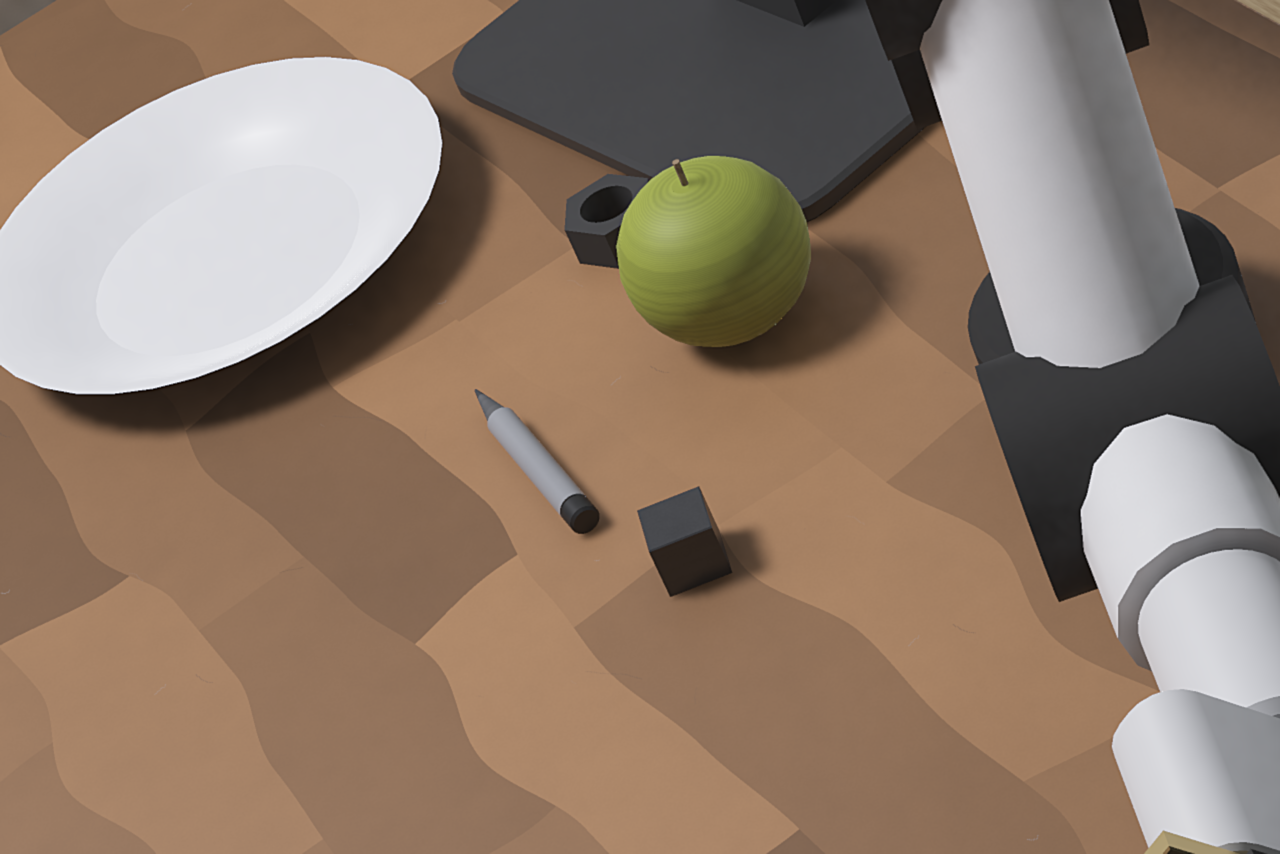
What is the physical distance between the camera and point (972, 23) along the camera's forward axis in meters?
0.97

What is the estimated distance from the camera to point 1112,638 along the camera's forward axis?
1.10 m

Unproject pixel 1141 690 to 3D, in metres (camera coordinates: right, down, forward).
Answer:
(0.151, 0.079, 1.083)

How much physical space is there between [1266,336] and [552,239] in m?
0.30

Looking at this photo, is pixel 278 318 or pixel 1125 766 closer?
pixel 1125 766

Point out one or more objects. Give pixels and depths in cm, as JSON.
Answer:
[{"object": "cube", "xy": [684, 541], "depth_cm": 117.1}, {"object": "marker", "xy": [539, 466], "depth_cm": 124.0}]

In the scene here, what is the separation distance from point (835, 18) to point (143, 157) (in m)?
0.29

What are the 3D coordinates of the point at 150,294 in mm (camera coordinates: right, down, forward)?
(-192, -52, 1411)

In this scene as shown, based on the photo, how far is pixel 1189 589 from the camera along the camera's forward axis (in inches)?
35.93

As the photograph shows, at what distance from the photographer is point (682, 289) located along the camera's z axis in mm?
1233

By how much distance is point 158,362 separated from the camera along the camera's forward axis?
1.37m

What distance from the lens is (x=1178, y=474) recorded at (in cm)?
93.6

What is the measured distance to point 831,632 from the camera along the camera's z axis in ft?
3.76

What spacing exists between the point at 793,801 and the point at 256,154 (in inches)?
18.39

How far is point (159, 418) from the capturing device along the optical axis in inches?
53.34

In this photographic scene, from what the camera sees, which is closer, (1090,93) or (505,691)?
(1090,93)

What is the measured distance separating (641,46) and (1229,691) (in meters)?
0.59
